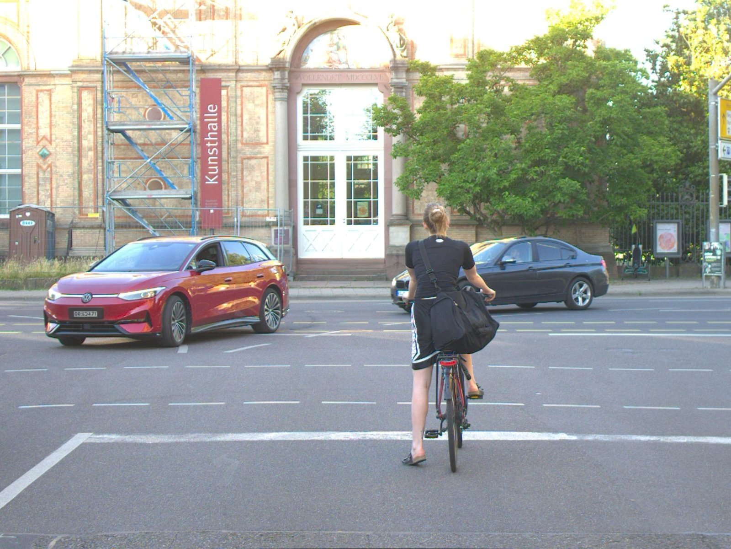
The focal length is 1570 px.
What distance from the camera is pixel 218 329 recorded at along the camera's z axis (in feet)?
74.0

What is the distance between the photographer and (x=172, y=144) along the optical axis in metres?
47.7

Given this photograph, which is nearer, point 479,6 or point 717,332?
point 717,332

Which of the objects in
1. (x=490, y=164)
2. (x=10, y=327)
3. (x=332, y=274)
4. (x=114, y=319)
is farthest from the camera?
(x=332, y=274)

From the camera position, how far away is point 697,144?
50.3 meters

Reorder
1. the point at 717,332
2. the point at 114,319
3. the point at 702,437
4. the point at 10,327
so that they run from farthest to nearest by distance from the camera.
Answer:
the point at 10,327 → the point at 717,332 → the point at 114,319 → the point at 702,437

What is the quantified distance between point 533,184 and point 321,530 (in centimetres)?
3662

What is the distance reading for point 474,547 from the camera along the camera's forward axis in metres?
7.88

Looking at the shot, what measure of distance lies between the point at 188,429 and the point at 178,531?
14.3 ft

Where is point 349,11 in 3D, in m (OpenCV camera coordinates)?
(-0.49, -7.85, 47.06)

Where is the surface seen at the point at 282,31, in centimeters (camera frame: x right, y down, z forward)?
(-254, -732, 4761)

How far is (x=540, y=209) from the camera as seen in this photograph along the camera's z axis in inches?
1676

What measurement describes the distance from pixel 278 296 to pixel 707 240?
30.9 meters

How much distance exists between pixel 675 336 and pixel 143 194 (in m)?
24.7

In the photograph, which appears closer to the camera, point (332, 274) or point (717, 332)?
point (717, 332)

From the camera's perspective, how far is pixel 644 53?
147ft

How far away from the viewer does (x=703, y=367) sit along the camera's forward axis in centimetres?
1915

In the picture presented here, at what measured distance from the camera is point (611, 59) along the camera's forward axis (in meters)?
44.5

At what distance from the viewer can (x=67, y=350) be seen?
21564 mm

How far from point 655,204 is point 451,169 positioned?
6.44m

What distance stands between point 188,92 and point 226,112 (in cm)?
381

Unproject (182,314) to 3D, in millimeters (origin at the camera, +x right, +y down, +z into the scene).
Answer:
(-2541, 558, 21711)
